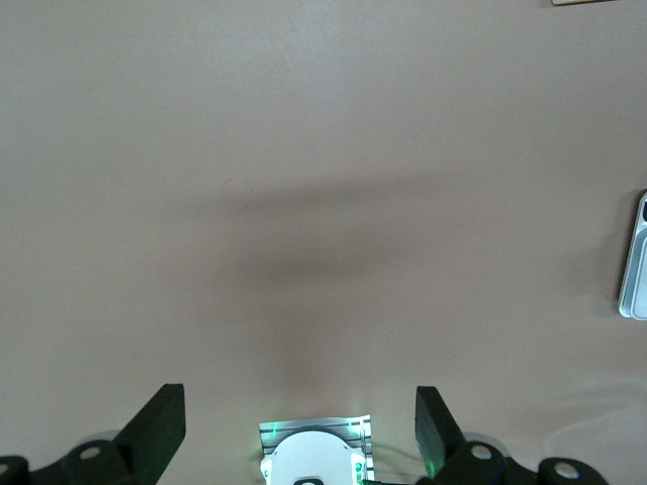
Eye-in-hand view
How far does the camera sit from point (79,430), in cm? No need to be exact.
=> That's 68 centimetres.
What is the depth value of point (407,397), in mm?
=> Maybe 670 millimetres.
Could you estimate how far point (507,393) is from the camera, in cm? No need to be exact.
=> Around 67 centimetres.
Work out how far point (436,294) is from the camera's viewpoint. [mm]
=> Looks like 599 millimetres.
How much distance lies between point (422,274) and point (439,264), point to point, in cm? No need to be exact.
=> The distance is about 3 centimetres.
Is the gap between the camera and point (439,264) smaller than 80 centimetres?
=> yes
